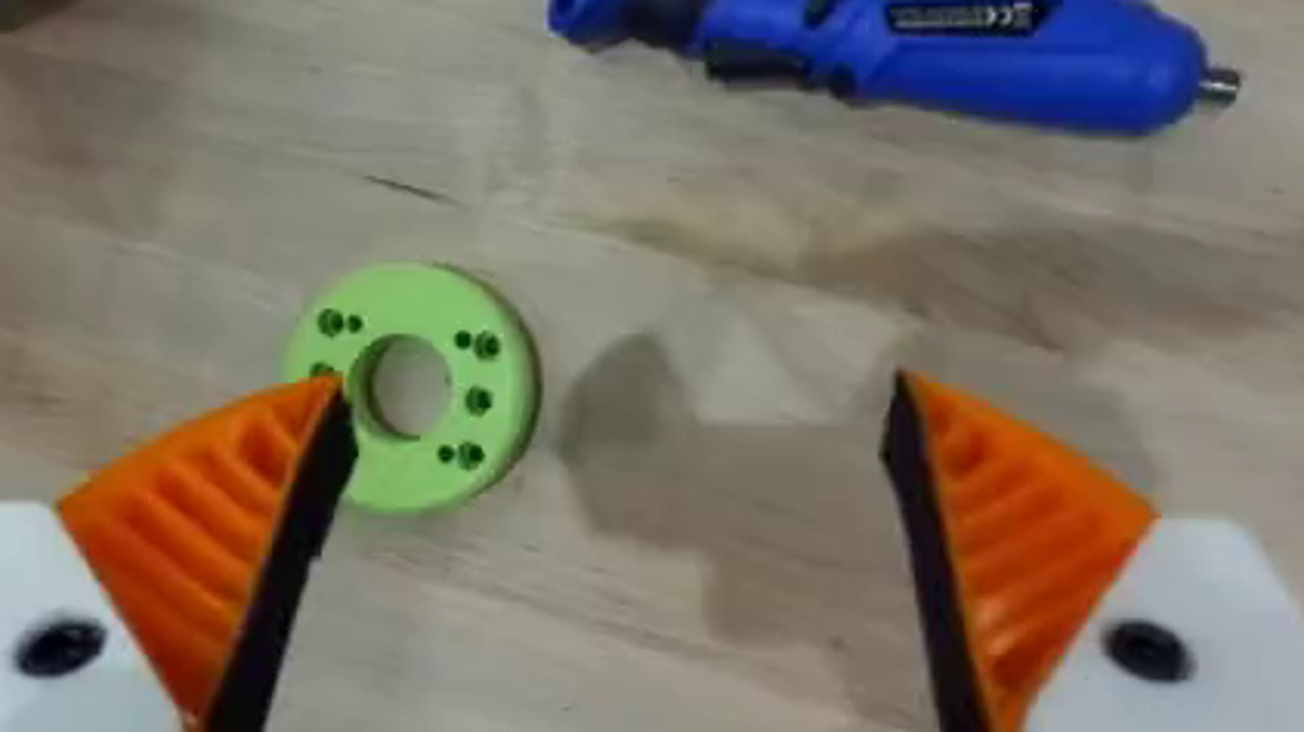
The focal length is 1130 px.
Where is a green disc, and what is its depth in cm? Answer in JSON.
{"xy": [387, 304], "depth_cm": 39.9}
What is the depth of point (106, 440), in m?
0.44
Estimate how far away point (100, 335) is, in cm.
44.0
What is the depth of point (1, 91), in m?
0.45
